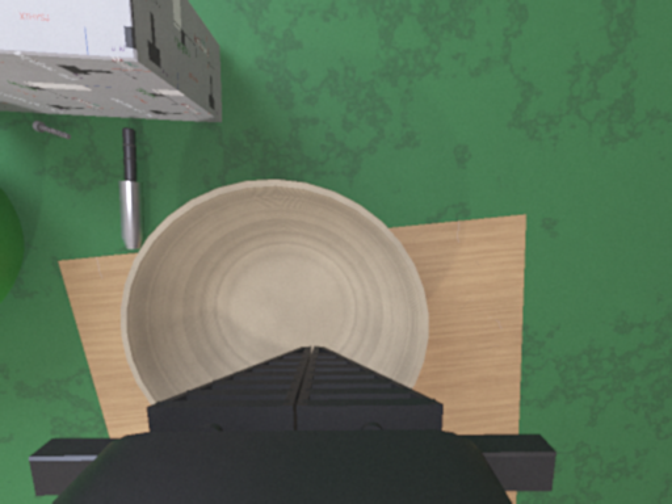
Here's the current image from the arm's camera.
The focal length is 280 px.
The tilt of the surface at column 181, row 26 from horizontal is 90 deg.
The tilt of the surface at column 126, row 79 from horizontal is 90 deg.
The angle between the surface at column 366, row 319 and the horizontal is 33 deg.
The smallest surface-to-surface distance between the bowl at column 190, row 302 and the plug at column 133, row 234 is 31 millimeters.
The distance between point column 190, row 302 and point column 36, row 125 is 132 millimeters.
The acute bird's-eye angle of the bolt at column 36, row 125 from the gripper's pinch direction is 20 deg.
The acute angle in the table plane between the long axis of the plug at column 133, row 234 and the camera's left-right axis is 85 deg.
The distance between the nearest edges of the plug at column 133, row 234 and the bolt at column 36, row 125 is 32 millimeters.
